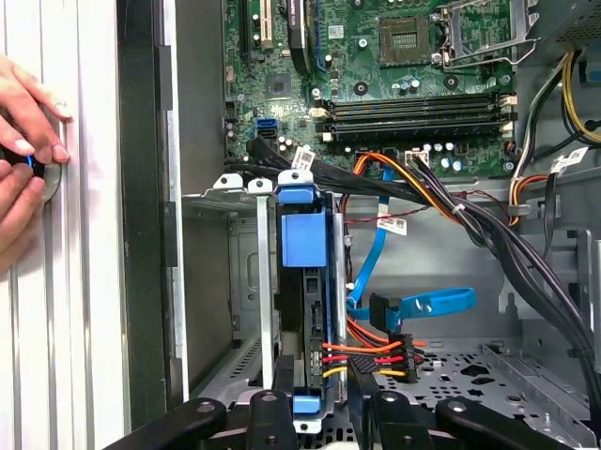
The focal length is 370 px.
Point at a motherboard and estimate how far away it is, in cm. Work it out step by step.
Location: (339, 79)
Edges: (225, 89), (513, 89)
Apparent size = 513 - 225 = 288 px
Physical size ≈ 24.5 cm
Distance = focal length × physical size / apparent size = 370 × 24.5 / 288 = 31.5 cm
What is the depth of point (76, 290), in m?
0.37
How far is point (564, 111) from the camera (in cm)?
28.4
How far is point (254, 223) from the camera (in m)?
0.34
